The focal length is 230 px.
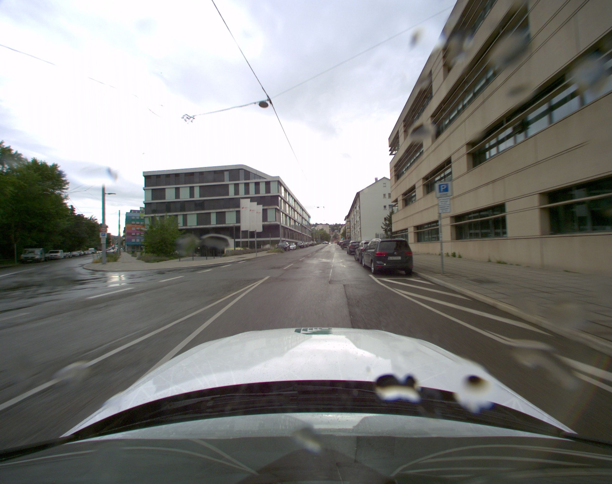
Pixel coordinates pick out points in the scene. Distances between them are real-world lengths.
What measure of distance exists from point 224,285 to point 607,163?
42.9 ft

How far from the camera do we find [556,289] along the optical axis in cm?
580

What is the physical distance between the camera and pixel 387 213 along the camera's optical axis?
5331 cm

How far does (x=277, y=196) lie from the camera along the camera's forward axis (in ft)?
186

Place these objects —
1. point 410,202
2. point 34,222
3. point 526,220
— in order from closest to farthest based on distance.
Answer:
1. point 526,220
2. point 410,202
3. point 34,222

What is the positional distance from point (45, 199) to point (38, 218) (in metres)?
3.84

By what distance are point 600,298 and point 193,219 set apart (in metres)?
63.7

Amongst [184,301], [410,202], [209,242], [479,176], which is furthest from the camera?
[209,242]

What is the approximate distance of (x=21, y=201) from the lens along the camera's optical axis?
38.1 metres

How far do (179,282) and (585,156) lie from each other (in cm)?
1573

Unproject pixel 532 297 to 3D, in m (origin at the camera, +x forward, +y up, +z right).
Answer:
(5.20, -1.27, 5.05)

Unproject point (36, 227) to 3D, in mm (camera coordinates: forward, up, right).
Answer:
(43933, 2480, -52620)

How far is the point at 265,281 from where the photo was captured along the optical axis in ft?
30.5

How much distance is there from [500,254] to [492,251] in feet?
2.03

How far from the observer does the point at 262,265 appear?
646 inches

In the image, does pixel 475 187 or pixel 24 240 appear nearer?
pixel 475 187

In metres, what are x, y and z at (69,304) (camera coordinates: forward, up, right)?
(6.46, -1.78, -6.79)

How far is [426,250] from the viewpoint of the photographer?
2126 centimetres

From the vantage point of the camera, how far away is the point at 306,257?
22.9 m

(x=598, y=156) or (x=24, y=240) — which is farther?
(x=24, y=240)

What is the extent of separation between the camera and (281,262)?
17563mm

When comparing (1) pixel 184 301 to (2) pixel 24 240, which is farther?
(2) pixel 24 240

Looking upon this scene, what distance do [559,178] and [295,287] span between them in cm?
1055
